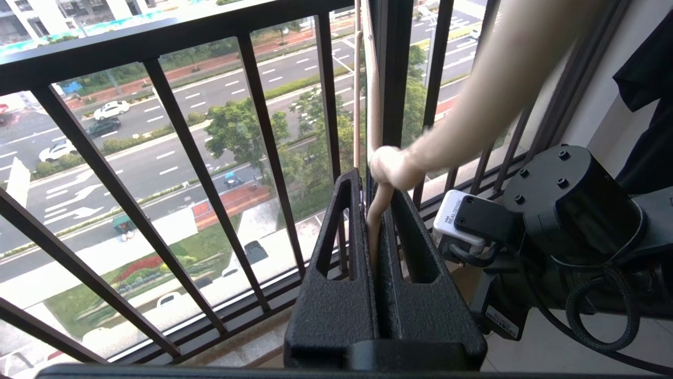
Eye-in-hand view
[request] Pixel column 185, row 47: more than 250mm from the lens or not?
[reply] yes
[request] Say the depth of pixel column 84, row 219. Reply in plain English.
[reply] Pixel column 84, row 219 has a depth from the camera of 530mm.
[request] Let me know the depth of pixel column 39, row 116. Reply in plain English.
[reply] The photo places pixel column 39, row 116 at a depth of 416mm.
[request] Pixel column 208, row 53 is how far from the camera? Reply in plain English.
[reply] Pixel column 208, row 53 lies at roughly 462mm from the camera.
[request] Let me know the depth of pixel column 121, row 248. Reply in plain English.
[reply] Pixel column 121, row 248 appears at a camera distance of 595mm.
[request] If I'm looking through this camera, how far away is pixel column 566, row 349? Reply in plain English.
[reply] The photo places pixel column 566, row 349 at a depth of 1035mm.
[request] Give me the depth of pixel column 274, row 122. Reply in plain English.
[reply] From the viewpoint of this photo, pixel column 274, row 122 is 575mm away.
